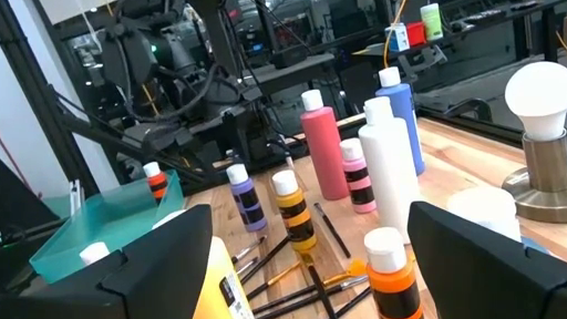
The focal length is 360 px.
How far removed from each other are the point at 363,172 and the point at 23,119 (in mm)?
3568

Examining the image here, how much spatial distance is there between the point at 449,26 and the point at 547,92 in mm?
2331

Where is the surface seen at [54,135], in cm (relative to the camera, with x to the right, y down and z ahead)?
(-43.5, -4.5, 67.4)

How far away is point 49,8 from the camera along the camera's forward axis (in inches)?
127.19

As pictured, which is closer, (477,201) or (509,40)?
(477,201)

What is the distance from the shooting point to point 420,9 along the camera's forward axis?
2297mm

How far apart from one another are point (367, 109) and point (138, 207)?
0.552m

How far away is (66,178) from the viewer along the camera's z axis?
72.6 cm

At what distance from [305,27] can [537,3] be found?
1792mm

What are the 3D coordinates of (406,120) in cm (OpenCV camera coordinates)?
(17.8, -5.7, 51.7)

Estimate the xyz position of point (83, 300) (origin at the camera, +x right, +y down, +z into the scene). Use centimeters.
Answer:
(-3.0, 2.1, 5.3)

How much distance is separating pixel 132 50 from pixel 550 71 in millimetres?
443

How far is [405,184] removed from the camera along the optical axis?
37.6cm

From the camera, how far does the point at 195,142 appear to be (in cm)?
49.7

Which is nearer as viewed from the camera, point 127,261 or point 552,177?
point 127,261

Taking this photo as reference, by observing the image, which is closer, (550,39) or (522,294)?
(522,294)

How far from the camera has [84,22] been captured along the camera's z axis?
3.263 m

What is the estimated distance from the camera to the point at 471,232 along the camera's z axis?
3.27 inches

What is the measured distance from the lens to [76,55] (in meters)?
3.357

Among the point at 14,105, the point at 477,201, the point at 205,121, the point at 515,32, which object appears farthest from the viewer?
the point at 515,32

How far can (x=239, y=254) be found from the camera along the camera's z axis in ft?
1.581

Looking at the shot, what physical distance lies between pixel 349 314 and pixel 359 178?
0.614 ft

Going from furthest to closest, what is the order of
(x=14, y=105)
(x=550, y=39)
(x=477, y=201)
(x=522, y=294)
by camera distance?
1. (x=14, y=105)
2. (x=550, y=39)
3. (x=477, y=201)
4. (x=522, y=294)
